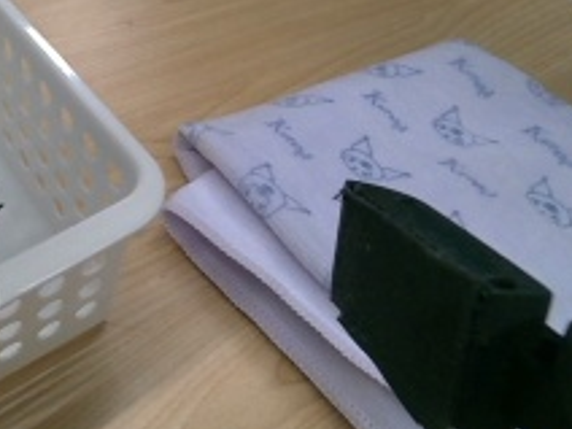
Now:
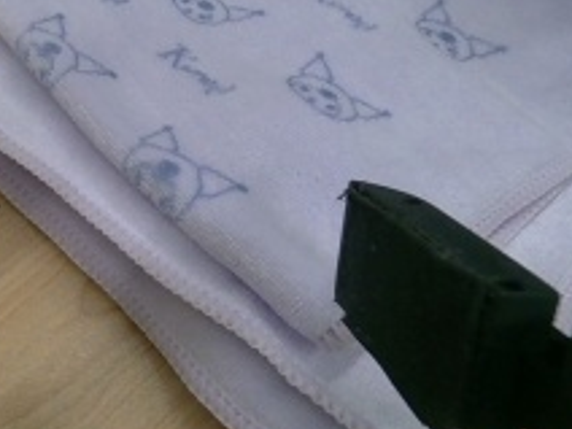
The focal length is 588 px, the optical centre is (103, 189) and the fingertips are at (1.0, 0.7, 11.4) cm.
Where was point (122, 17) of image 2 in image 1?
[310, 169]
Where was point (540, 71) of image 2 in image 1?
out of view
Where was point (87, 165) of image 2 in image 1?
[294, 274]
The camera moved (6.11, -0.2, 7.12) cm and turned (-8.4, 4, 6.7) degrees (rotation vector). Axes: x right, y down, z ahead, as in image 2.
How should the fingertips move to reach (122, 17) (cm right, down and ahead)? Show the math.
Same point in image 1: (310, 169)
Lens distortion: small
Without the rotation = (310, 169) rotated by (8.4, -4, -6.7) degrees = (260, 61)
Shift in x = 260 − 122 = 138 px
Pixels from centre = 260 − 103 = 157 px
Depth = (focal length × move right − pixels from centre × move ahead) ÷ shift = (588 × 6.11 − 157 × 7.12) ÷ 138 = (3592.68 − 1117.84) ÷ 138 = 2474.84 ÷ 138 = 17.9 cm
Right of the camera = (x − centre x) × depth ÷ focal length = (122 − 103) × 17.9 ÷ 588 = 0.6 cm
Down from the camera = (y − centre y) × depth ÷ focal length = (17 − 189) × 17.9 ÷ 588 = -5.2 cm
Offset = (right, down, depth) − fingertips = (0.6, -5.2, 17.9) − (1.0, 0.7, 11.4) = (-0.4, -5.9, 6.5) cm
Would the fingertips close on that exact spot? no
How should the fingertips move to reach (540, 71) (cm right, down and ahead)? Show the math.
Same point in image 1: out of view, so can't triangulate
Estimated depth ≈ 18.0 cm
Right of the camera ≈ 13.6 cm
Down from the camera ≈ -3.7 cm
Offset = (right, down, depth) − fingertips = (13.6, -3.7, 18.0) − (1.0, 0.7, 11.4) = (12.6, -4.4, 6.6) cm
Would the fingertips close on that exact spot? no
